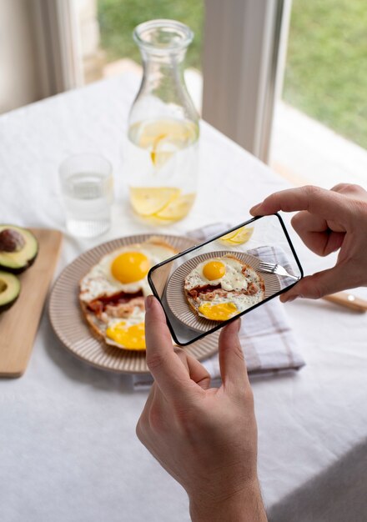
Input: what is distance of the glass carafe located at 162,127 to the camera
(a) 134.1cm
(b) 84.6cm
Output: a
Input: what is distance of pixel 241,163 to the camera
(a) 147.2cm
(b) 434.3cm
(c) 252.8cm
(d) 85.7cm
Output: a
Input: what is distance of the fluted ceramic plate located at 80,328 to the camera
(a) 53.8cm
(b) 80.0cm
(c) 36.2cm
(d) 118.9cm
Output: d
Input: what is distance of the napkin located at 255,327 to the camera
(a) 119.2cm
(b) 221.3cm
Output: a
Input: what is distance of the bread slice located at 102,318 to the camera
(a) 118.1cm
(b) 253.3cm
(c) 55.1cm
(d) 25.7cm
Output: a
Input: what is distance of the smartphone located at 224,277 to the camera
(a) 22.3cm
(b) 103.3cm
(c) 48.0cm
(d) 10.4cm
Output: b
